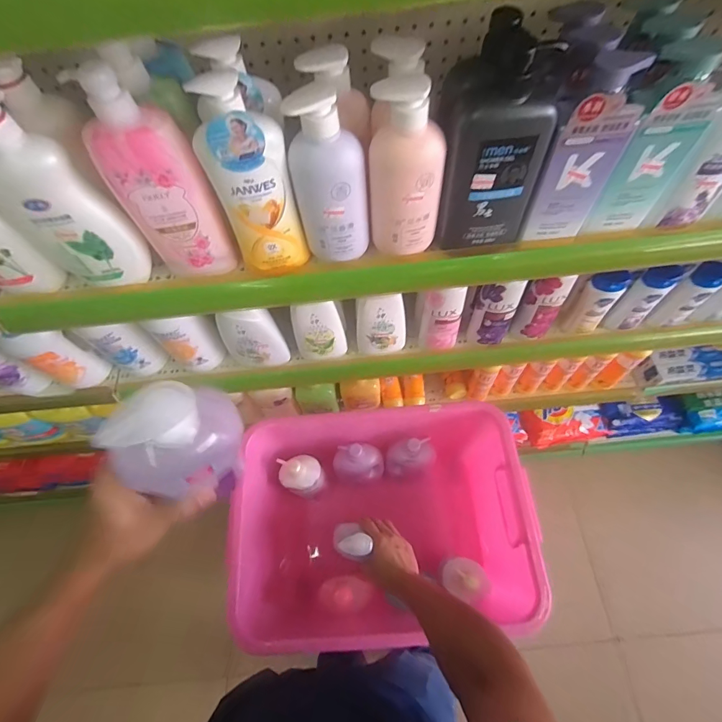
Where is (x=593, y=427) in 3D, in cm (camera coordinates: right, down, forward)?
(73.9, 21.2, 127.7)

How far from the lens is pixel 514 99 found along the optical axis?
14.59 inches

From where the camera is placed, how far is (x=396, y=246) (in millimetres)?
502

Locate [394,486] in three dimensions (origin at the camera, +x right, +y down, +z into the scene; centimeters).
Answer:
(9.0, 33.4, 107.4)

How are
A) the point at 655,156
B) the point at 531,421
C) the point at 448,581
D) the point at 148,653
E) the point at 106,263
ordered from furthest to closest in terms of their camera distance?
the point at 531,421
the point at 148,653
the point at 448,581
the point at 106,263
the point at 655,156

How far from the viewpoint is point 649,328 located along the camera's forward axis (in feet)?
2.460

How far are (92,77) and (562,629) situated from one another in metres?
1.823

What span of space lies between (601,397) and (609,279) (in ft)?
1.772

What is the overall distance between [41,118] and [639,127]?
0.582m

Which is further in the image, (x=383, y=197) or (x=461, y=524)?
(x=461, y=524)

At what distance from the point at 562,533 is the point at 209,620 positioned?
1.146 metres

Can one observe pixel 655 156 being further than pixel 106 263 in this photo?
No

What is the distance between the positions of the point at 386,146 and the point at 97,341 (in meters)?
0.560

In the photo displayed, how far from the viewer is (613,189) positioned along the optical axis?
460 millimetres

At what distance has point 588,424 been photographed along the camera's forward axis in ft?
4.184

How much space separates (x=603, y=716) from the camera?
1.239m

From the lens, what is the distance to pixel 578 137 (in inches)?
15.58

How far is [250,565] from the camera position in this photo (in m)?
0.738

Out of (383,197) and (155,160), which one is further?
(383,197)

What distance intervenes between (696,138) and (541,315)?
338 millimetres

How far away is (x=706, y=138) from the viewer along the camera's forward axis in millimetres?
414

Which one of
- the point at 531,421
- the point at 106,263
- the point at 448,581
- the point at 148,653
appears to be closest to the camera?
the point at 106,263

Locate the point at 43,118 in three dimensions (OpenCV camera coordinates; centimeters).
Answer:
(-30.9, -23.7, 39.2)
